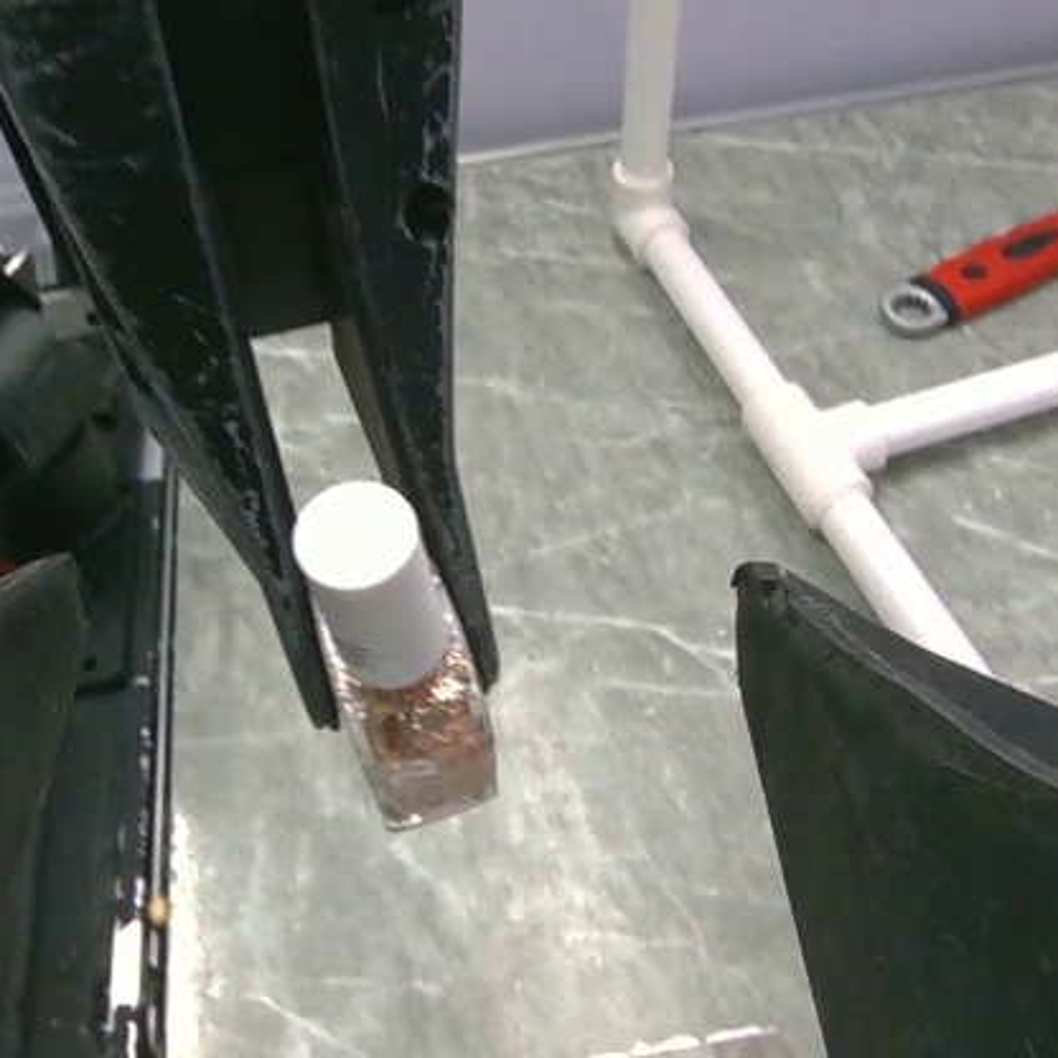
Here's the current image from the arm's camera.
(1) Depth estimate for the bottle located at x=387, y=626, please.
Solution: It's roughly 141 mm from the lens.
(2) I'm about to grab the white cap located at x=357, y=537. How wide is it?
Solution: It's about 14 mm across.
